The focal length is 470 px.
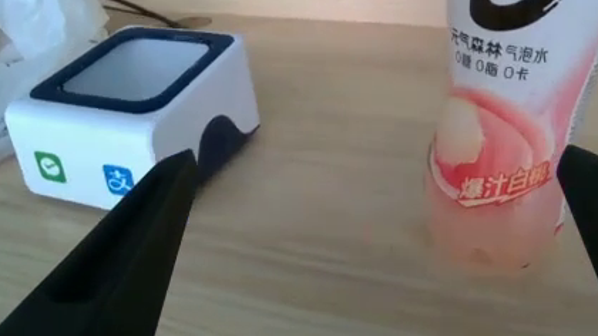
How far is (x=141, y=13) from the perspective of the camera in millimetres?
574

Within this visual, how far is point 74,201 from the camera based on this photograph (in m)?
0.270

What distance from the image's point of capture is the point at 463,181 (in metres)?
0.180

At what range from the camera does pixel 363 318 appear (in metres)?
0.194

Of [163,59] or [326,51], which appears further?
[326,51]

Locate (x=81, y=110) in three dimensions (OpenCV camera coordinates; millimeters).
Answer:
(-106, -28, 244)

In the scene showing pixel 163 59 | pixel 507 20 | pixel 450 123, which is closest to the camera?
pixel 507 20

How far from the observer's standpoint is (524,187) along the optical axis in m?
0.171

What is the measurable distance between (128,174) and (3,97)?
15.4cm

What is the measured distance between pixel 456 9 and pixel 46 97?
0.210m

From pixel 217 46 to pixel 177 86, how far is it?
46mm

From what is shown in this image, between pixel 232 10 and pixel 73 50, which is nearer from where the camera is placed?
pixel 73 50

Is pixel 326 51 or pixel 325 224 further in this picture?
pixel 326 51

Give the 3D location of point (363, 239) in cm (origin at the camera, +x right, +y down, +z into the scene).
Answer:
(3.3, 3.7, 23.5)

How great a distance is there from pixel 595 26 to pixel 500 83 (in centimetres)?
3.3

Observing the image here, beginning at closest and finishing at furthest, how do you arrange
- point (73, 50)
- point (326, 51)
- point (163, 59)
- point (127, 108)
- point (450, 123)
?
point (450, 123) → point (127, 108) → point (163, 59) → point (73, 50) → point (326, 51)

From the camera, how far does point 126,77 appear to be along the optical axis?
0.885 ft

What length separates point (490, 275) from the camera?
0.209m

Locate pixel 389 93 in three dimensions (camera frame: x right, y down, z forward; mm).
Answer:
(74, -60, 380)

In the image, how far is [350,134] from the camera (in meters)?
0.329

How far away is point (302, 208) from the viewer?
0.855 feet

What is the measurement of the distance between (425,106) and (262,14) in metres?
0.282

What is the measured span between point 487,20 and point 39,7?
16.29 inches
